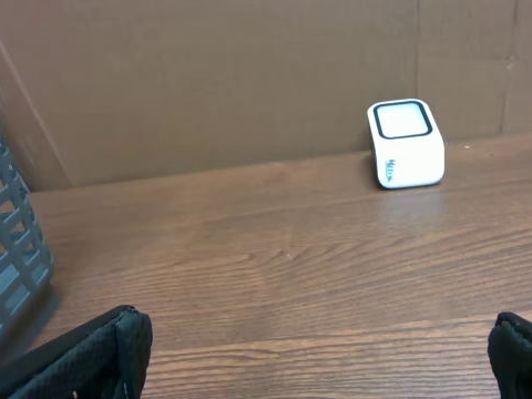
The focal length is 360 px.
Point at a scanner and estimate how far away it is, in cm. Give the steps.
Location: (405, 142)
Opposite edges: (372, 148), (442, 139)
Size in the image = √((442 - 372)² + (148 - 139)²) = 71 px
Real size ≈ 9.2 cm
Depth = focal length × real size / size in the image = 360 × 9.2 / 71 = 46.6 cm
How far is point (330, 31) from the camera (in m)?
0.539
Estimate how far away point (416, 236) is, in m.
0.397
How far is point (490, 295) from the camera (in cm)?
31.3
